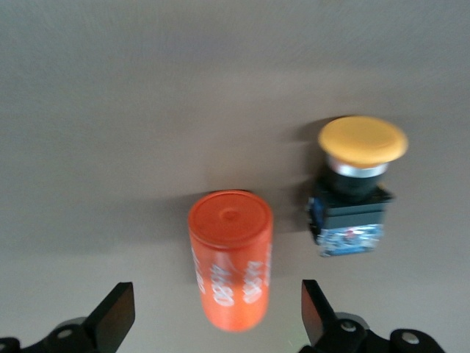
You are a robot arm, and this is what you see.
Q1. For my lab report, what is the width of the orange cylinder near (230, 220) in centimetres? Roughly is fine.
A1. 4 cm

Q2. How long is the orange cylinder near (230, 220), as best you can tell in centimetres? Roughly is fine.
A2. 9 cm

